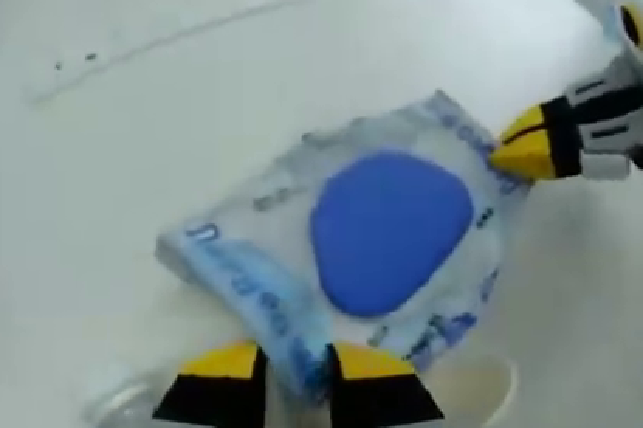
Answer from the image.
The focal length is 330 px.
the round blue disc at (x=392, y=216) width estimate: 3 inches
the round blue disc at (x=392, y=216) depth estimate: 7 inches
